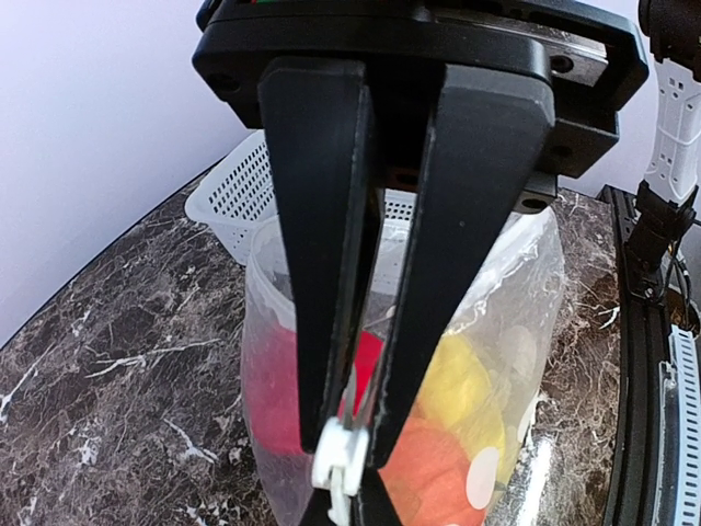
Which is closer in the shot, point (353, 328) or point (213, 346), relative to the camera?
point (353, 328)

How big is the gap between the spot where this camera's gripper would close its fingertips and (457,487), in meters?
0.068

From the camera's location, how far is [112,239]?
538mm

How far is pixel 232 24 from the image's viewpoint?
62 mm

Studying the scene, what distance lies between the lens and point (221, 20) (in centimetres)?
6.3

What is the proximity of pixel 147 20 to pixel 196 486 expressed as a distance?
2.077 feet

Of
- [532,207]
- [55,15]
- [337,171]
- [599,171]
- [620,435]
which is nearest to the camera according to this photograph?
[337,171]

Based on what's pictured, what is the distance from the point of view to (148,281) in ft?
1.486

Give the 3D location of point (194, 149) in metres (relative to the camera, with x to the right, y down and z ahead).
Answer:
(-0.275, -0.215, 0.645)

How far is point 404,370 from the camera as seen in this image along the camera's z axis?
6.6 cm

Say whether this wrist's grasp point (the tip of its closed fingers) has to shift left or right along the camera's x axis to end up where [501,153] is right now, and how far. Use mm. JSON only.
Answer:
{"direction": "right", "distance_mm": 23}

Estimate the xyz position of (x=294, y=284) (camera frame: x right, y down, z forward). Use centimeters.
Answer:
(-0.8, 0.4, 6.7)

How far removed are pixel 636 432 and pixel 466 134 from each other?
0.405m

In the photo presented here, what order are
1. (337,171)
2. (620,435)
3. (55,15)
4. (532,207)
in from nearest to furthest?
1. (337,171)
2. (532,207)
3. (620,435)
4. (55,15)

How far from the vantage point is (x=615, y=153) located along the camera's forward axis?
57.1cm

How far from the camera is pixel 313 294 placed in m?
0.067

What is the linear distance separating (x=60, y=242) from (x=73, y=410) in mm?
270

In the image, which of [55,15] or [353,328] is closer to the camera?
[353,328]

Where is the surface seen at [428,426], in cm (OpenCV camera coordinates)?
(3.7, 6.9, 14.7)

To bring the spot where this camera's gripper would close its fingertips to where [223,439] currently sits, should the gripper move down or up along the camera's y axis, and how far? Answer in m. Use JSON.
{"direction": "down", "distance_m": 0.105}

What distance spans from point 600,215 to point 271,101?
25.98 inches

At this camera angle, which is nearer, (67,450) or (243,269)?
(67,450)

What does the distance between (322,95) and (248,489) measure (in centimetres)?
31.4

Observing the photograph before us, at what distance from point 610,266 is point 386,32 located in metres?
0.545

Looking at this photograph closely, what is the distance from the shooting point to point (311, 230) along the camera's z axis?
0.210 ft

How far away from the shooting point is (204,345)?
381 mm

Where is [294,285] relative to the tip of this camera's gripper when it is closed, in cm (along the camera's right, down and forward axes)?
(-1.1, -5.0, -2.5)
